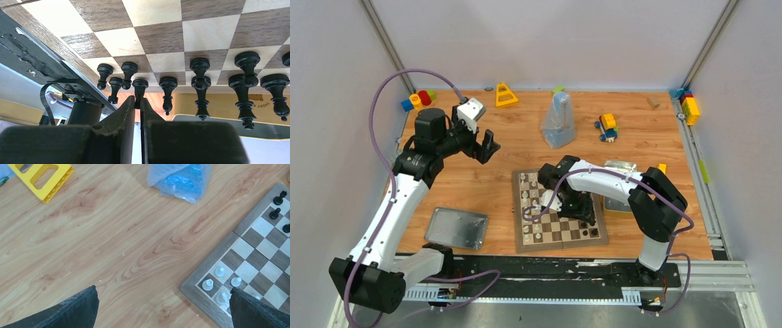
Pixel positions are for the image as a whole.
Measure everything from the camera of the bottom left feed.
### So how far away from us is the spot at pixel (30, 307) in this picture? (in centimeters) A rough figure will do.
42 cm

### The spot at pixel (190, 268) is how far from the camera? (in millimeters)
415 mm

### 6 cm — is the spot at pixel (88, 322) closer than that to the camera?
No

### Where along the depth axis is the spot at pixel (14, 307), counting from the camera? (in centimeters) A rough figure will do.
42 cm

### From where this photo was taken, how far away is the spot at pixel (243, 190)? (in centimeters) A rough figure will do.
46 cm

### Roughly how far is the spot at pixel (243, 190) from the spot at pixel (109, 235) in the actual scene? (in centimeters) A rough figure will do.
28 cm

